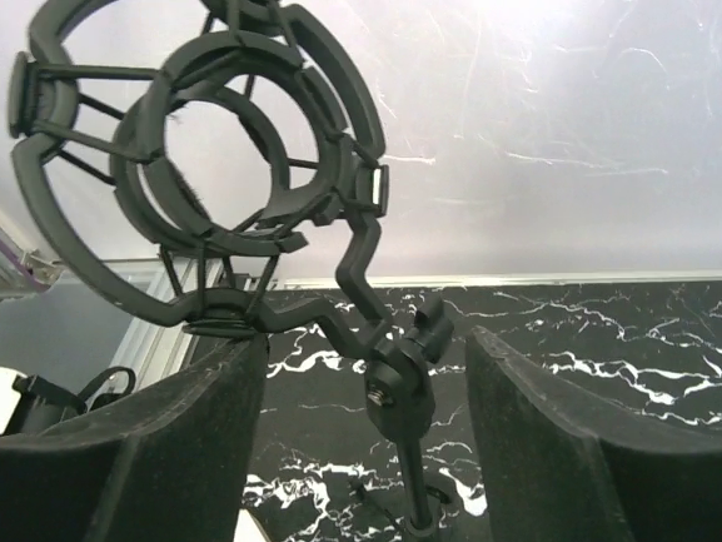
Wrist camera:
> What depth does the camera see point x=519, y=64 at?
From the viewpoint of this photo, point x=519, y=64 is 0.429 meters away.
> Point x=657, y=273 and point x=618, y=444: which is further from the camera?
Given point x=657, y=273 and point x=618, y=444, the farther one from the lens is point x=657, y=273.
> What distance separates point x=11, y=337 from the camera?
The range from the camera to point x=11, y=337 is 0.629 meters.
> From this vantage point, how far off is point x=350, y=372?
From where the picture was taken, point x=350, y=372 is about 0.516 meters away.
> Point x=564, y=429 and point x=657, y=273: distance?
Point x=564, y=429 and point x=657, y=273 sit about 0.559 meters from each other.
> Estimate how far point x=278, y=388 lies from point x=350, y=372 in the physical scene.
Point x=350, y=372 and point x=278, y=388 sit about 0.078 meters from each other.
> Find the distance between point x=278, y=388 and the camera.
From where the picture was taken, point x=278, y=388 is about 0.518 meters away.
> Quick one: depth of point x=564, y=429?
Point x=564, y=429 lies at roughly 0.074 meters from the camera.
